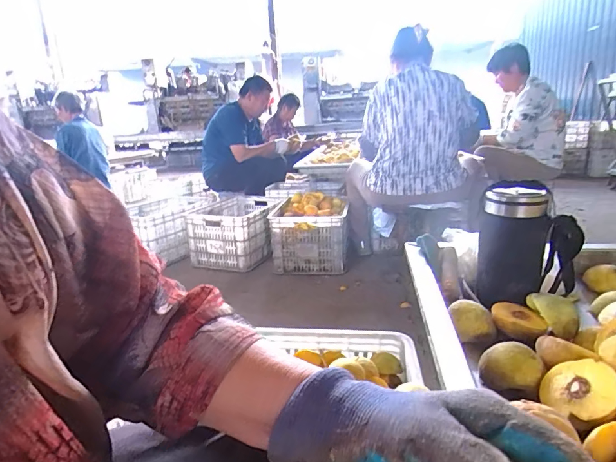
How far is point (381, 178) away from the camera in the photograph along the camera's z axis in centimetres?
171.0

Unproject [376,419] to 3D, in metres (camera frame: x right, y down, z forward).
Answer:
(0.031, 0.086, 0.180)

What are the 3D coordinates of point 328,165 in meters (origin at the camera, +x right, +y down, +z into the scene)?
(0.118, -0.366, 2.225)

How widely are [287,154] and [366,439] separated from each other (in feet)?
8.358

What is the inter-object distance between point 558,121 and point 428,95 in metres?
1.303

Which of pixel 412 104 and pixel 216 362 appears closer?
pixel 216 362

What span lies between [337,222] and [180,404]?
5.024ft

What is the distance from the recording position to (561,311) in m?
0.492

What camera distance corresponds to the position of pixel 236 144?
2.568 meters

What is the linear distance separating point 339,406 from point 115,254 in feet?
0.528

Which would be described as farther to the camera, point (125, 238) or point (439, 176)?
point (439, 176)

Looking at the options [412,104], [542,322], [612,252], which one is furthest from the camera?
[412,104]

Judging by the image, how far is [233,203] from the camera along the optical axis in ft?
7.677

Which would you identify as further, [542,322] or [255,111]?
[255,111]

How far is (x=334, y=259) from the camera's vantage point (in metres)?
1.802

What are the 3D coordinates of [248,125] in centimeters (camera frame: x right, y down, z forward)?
(-39.9, -70.3, 265.5)

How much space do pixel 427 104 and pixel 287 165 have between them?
127.2cm

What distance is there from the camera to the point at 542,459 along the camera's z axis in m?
0.159

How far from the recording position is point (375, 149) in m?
1.713

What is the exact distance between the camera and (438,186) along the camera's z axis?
166.6 cm

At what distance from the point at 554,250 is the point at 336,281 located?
50.99 inches

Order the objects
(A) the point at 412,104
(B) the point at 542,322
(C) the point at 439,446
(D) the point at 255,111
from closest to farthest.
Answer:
(C) the point at 439,446, (B) the point at 542,322, (A) the point at 412,104, (D) the point at 255,111

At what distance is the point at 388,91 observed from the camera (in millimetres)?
1592
